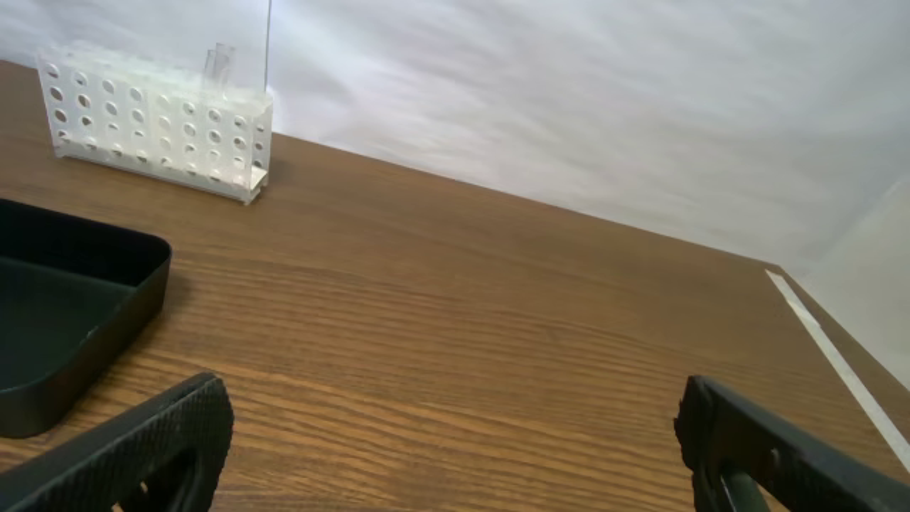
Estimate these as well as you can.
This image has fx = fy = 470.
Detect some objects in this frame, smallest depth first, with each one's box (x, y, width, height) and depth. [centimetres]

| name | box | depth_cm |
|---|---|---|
| black plastic bin | [0, 199, 171, 239] | 30.8 |
| white test tube rack | [37, 44, 236, 159] | 41.1 |

